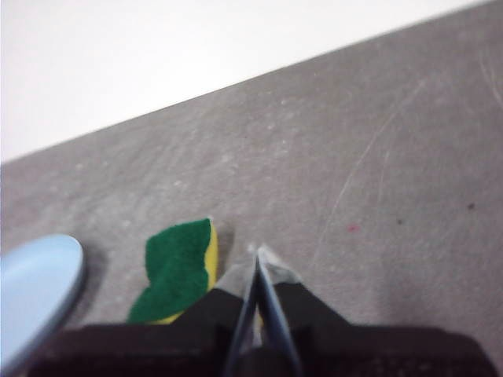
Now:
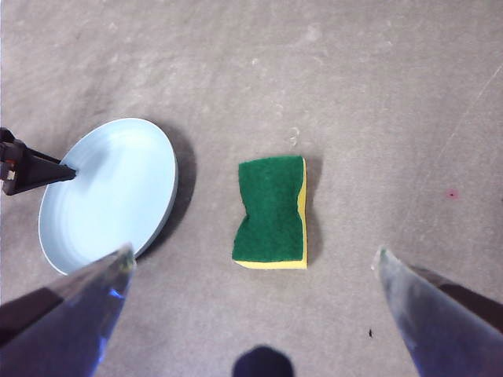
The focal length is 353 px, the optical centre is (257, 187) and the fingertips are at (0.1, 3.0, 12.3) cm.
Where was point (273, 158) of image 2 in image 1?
[180, 224]
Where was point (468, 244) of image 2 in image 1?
[377, 262]
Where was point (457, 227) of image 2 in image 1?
[363, 251]
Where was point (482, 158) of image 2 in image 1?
[372, 198]
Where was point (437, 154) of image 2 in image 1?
[333, 204]
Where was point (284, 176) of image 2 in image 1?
[191, 236]
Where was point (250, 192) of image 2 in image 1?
[154, 258]
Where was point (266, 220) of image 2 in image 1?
[168, 276]
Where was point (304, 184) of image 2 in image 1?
[213, 245]
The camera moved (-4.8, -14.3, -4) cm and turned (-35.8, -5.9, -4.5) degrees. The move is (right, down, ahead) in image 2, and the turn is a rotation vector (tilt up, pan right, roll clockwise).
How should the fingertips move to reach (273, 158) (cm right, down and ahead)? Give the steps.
Same point in image 1: (180, 224)
Lens distortion: small
Without the rotation = (180, 224) rotated by (35.8, 5.9, 4.5) degrees = (217, -20)
Disparity in y = -20 − 158 = -178 px
Pixels from centre = -20 − 187 = -207 px
Depth = (focal length × move down − pixels from centre × move ahead) / disparity = (353 × (-14.3) − (-207) × (-4)) / (-178) = (-5047.9 − 828) / (-178) = -5875.9 / (-178) = 33.0 cm
Right of the camera = (x − centre x) × depth / focal length = (273 − 257) × 33.0 / 353 = 1.5 cm
Down from the camera = (y − centre y) × depth / focal length = (158 − 187) × 33.0 / 353 = -2.7 cm
From the fingertips = (right, down, depth) − fingertips = (1.5, -2.7, 33.0) − (0.1, 3.0, 12.3) = (1.4, -5.7, 20.7) cm
Between the fingers? no
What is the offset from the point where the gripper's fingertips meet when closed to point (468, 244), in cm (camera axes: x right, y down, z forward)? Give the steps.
Same point in image 1: (377, 262)
Lens distortion: small
Without the rotation = (377, 262) rotated by (35.8, 5.9, 4.5) degrees = (432, 42)
Disparity in y = 42 − 244 = -202 px
Pixels from centre = 42 − 187 = -145 px
Depth = (focal length × move down − pixels from centre × move ahead) / disparity = (353 × (-14.3) − (-145) × (-4)) / (-202) = (-5047.9 − 580) / (-202) = -5627.9 / (-202) = 27.9 cm
Right of the camera ≈ 16.5 cm
Down from the camera ≈ 4.5 cm
From the fingertips = (right, down, depth) − fingertips = (16.5, 4.5, 27.9) − (0.1, 3.0, 12.3) = (16.4, 1.5, 15.6) cm
Between the fingers? no
